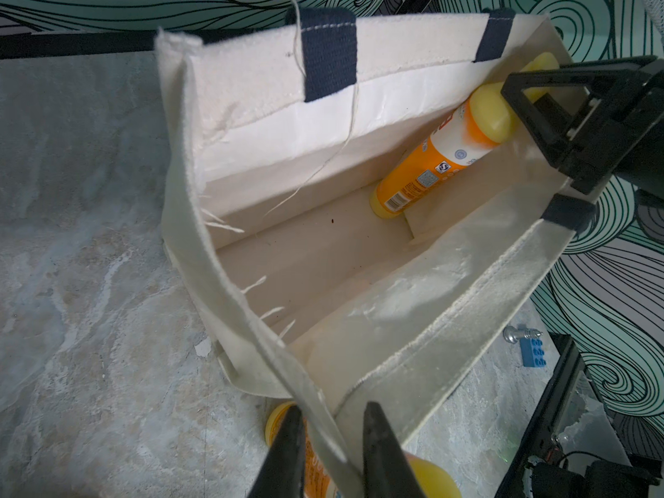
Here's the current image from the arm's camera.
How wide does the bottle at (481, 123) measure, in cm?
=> 4.7cm
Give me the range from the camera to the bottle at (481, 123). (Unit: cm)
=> 24.7cm, roughly.
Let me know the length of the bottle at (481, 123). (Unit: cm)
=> Roughly 20.5cm.
